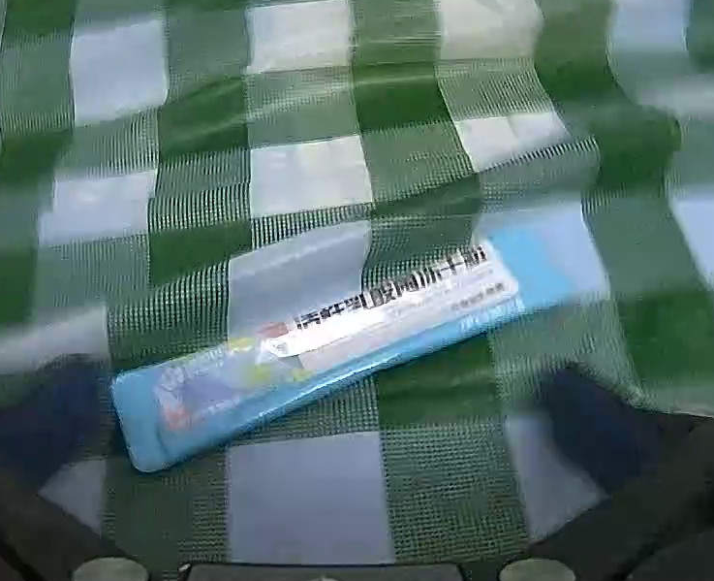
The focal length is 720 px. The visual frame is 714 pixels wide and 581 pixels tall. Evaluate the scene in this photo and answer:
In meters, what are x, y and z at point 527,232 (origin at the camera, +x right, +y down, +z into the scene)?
(0.043, -0.014, 0.180)

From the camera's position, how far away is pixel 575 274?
17.3 cm

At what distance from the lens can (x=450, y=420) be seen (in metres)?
0.15

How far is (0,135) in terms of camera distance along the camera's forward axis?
0.21 metres

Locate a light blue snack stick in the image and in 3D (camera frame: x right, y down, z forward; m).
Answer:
(333, 342), at (-0.005, 0.012, 0.161)

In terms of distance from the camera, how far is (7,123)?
0.702ft

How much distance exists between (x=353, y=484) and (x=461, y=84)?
4.85 inches

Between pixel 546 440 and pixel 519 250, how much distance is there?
51 millimetres

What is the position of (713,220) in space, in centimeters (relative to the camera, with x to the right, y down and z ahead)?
(9.8, -1.7, 18.2)

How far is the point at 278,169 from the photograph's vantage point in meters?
0.20

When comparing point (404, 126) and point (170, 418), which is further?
point (404, 126)

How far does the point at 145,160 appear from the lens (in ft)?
0.66

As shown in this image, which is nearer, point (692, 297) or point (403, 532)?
point (403, 532)

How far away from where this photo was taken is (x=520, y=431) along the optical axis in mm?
151

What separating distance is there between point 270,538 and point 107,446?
0.138 feet

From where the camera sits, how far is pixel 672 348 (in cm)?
16.0

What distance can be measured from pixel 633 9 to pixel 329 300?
0.14 m
